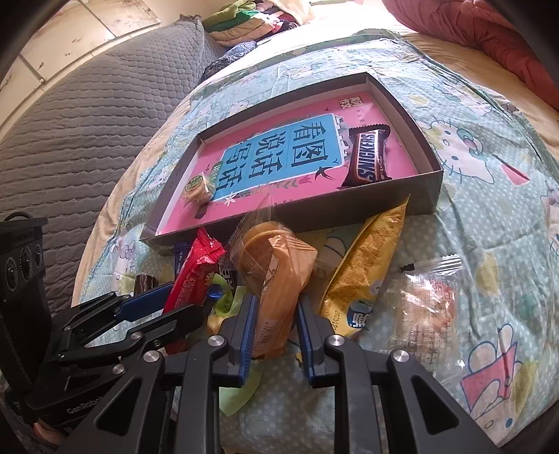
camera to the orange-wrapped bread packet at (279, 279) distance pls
4.1 inches
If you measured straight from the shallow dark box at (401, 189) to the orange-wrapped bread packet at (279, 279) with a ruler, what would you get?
3.6 inches
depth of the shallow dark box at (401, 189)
4.5 inches
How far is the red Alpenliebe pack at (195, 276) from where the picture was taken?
5.1 inches
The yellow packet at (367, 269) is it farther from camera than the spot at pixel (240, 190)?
no
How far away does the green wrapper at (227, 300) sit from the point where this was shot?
5.4 inches
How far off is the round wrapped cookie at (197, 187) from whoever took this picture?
9.0 inches
